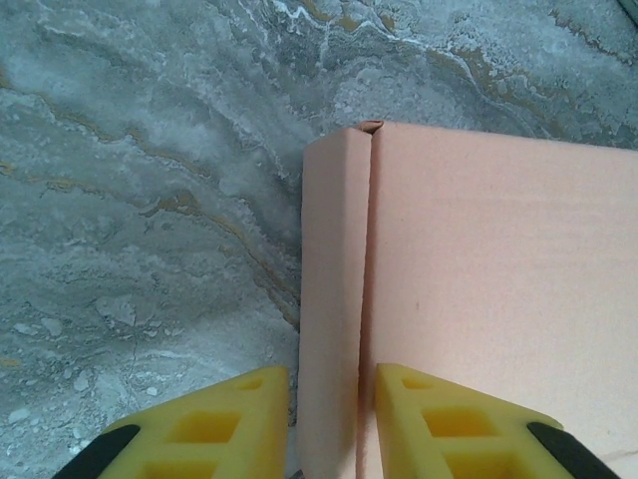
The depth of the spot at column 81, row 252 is 0.103m.
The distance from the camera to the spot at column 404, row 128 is 0.090m.
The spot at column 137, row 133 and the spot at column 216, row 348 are 0.066m apart.
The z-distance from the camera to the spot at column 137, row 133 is 0.106m.
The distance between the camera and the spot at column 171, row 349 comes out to 0.114m.
